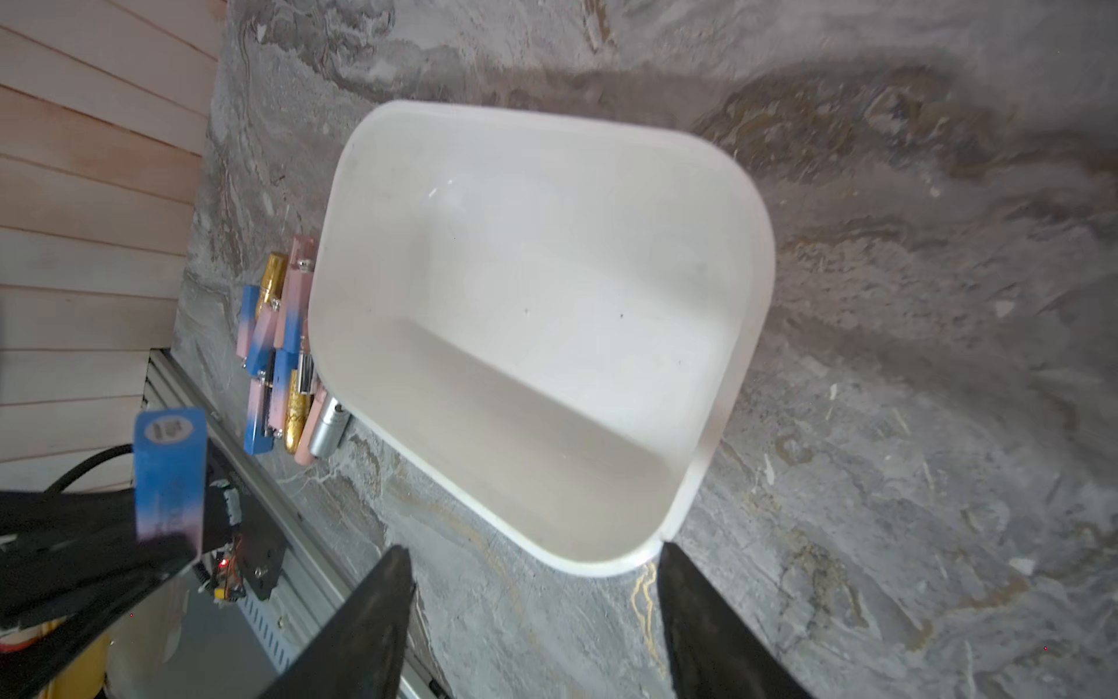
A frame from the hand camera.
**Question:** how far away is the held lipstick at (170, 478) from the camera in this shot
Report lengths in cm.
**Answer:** About 14 centimetres

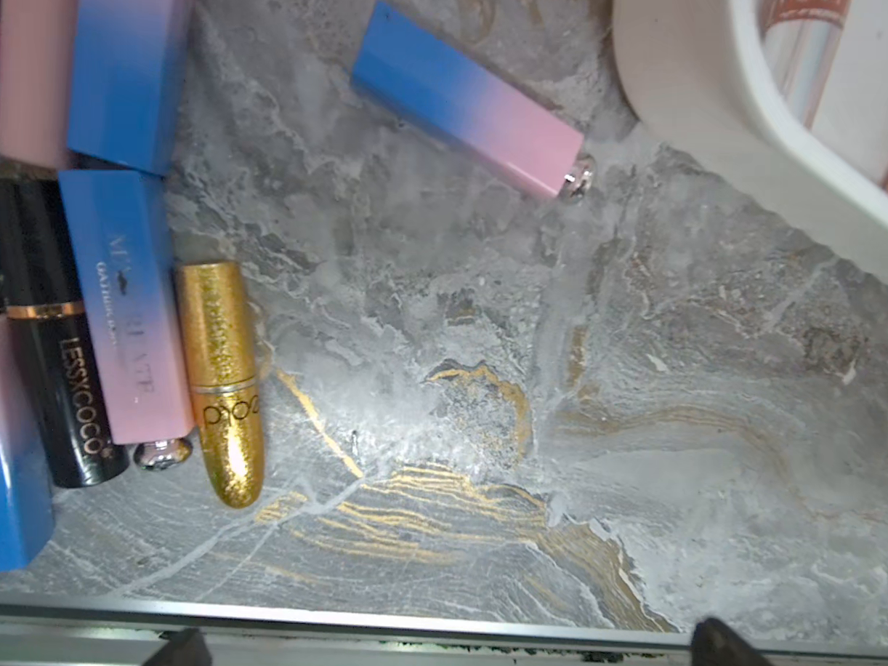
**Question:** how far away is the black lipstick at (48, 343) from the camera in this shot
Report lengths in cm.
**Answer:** About 13 centimetres

